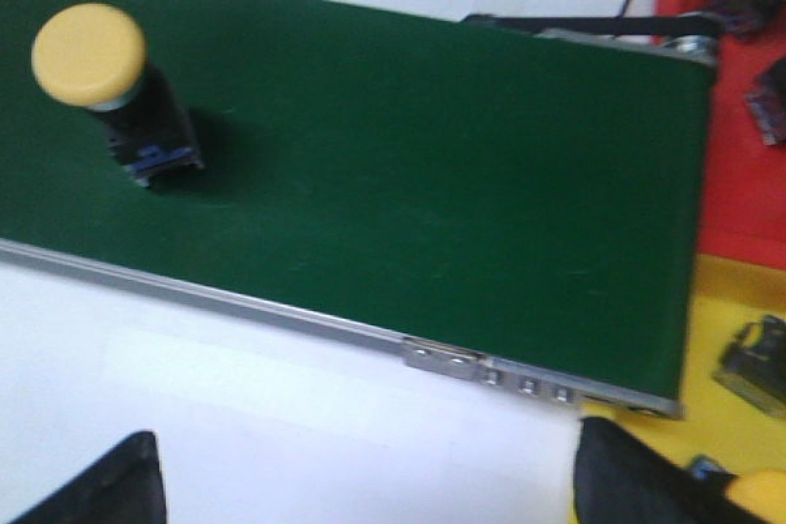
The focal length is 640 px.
Measure the sideways offset of the yellow tray at x=701, y=433 from the jaws. Tell me briefly. -> 6.3 inches right, roughly.
how far do I still have to push forward to be even with the yellow tray at x=701, y=433
Tell me briefly. -> About 6.9 inches.
